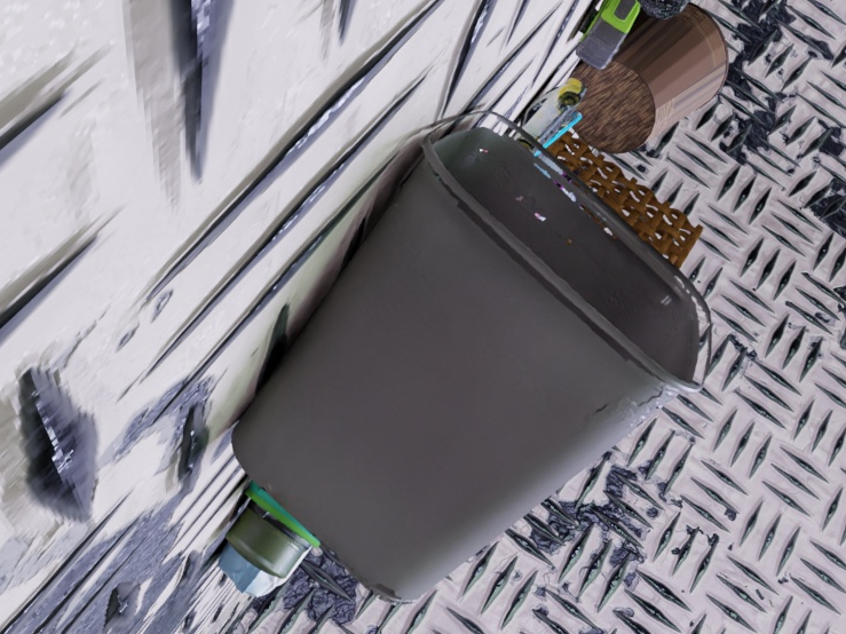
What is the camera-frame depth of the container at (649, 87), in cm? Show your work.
Edges: (575, 130), (721, 31)
Real span parallel to the image plane ~ 18.4 cm
Span in pixels = sqrt((721 - 575)**2 + (130 - 31)**2) = 176 px
Focal length ~ 1050 px
Depth = focal length * real span / span in pixels = 1050 * 18.4 / 176 = 109.8 cm
